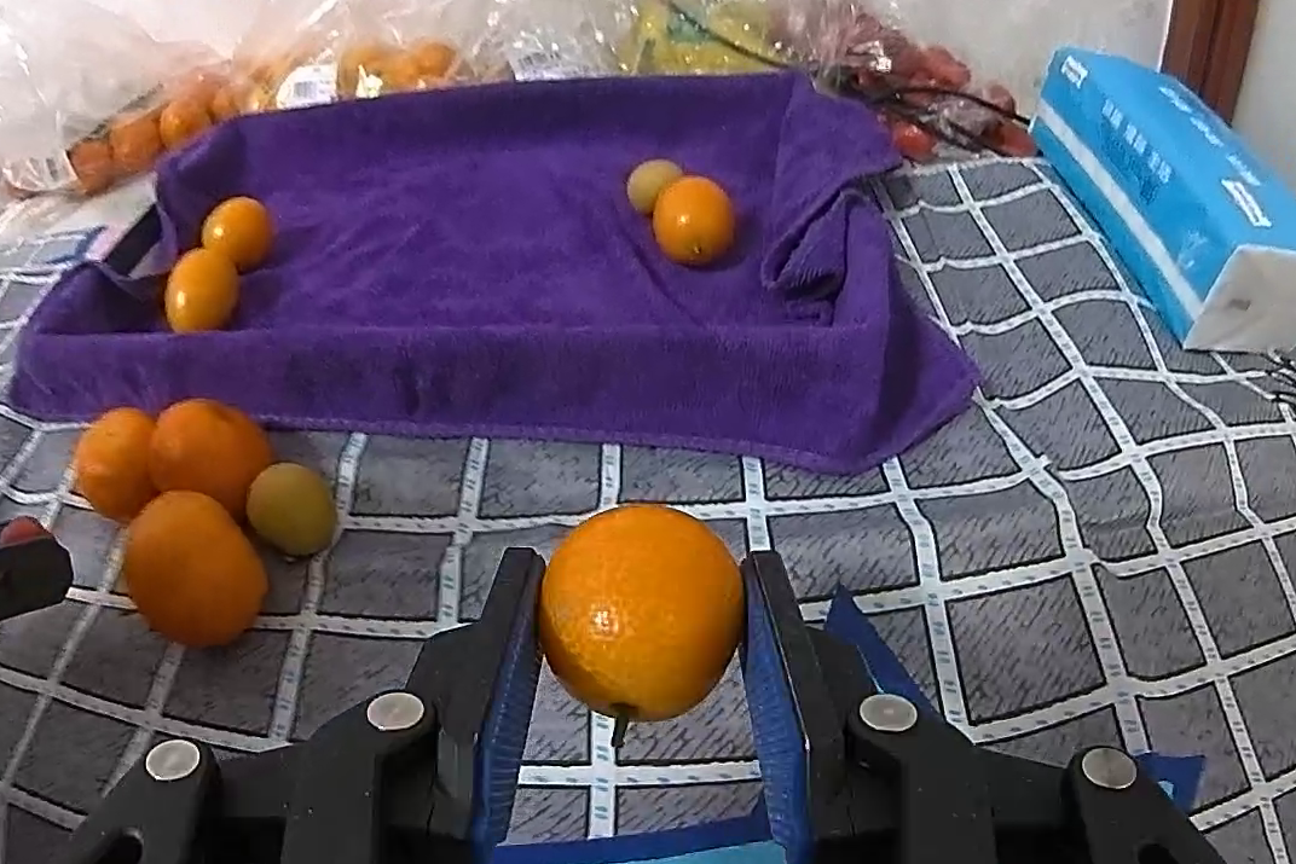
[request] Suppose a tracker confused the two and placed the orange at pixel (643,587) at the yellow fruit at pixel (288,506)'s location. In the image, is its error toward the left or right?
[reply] Left.
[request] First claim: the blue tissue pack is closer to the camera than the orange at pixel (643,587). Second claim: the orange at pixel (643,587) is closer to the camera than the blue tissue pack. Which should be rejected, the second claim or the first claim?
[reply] The first claim.
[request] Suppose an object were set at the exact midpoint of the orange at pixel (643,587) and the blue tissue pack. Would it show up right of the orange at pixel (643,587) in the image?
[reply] Yes.
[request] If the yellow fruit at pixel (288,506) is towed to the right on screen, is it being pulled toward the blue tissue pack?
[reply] Yes.
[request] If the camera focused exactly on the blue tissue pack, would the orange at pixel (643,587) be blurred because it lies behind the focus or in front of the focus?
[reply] In front of the focus.
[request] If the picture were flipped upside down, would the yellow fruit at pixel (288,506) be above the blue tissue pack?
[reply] Yes.
